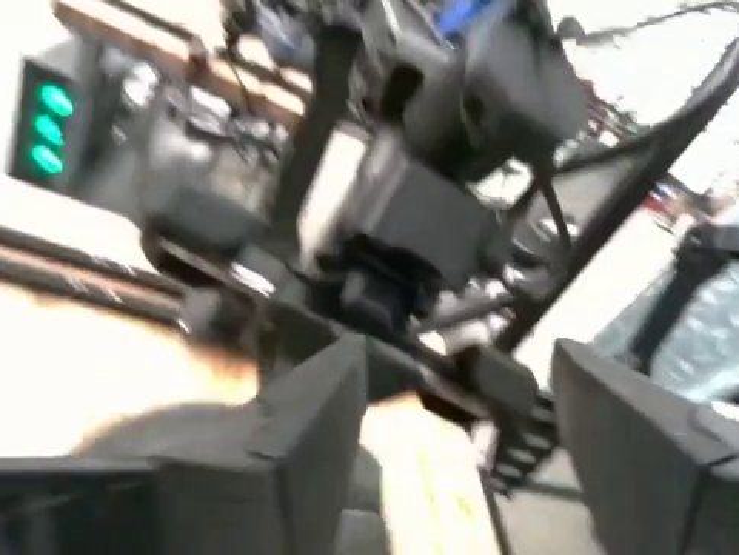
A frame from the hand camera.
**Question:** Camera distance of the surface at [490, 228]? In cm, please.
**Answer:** ~19.3 cm.

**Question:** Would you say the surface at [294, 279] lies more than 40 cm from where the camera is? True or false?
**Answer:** False.

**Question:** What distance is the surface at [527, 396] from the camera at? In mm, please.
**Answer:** ~235 mm.

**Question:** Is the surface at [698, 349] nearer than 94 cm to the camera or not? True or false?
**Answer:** False.

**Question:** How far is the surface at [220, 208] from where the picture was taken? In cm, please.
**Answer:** ~21.1 cm.

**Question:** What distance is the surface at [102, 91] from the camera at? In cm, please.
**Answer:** ~163.6 cm.

